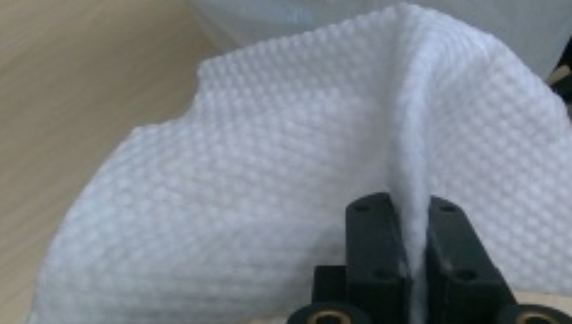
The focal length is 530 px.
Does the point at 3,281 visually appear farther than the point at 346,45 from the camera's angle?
Yes

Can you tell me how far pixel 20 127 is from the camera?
0.390m

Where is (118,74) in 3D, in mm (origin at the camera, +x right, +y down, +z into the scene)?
(-125, -65, 424)

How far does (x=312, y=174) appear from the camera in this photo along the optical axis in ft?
0.477

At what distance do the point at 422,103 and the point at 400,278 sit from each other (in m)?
0.049

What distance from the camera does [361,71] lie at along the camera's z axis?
5.82 inches

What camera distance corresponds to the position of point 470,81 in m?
0.133

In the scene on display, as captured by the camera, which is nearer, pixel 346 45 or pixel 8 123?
pixel 346 45

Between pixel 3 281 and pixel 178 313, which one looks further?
pixel 3 281

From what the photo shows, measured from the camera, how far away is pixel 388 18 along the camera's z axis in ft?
0.458

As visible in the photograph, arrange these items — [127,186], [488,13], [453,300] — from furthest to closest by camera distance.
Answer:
1. [488,13]
2. [127,186]
3. [453,300]

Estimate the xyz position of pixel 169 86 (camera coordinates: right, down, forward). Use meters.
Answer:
(-0.086, -0.056, 0.417)

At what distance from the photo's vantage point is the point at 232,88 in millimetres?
168

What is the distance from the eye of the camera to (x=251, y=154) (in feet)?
0.489

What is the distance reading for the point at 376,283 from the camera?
7.5 cm

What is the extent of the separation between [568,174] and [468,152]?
0.099 ft

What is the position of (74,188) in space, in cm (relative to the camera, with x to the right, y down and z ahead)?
(-13.5, 1.8, 35.9)

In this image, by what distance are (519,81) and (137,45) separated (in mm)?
363

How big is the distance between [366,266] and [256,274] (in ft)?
0.183

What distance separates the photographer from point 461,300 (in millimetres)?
73

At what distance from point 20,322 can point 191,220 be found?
214mm

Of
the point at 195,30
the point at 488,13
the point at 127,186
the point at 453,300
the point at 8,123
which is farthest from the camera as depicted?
the point at 195,30

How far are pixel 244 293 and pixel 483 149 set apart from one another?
0.243ft
